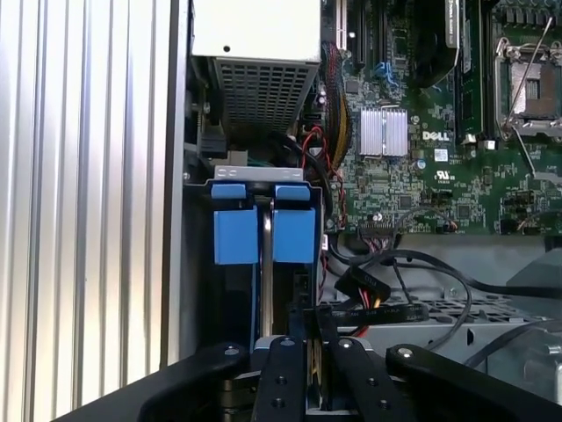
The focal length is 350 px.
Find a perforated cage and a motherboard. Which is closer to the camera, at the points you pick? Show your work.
Perforated cage: pixel (264, 92), depth ≈ 20.8 cm
Motherboard: pixel (432, 145), depth ≈ 32.8 cm
Comparison: 20.8 < 32.8
Closer to the camera: perforated cage
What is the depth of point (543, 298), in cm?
25.8
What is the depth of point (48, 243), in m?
0.301
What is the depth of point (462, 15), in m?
0.260
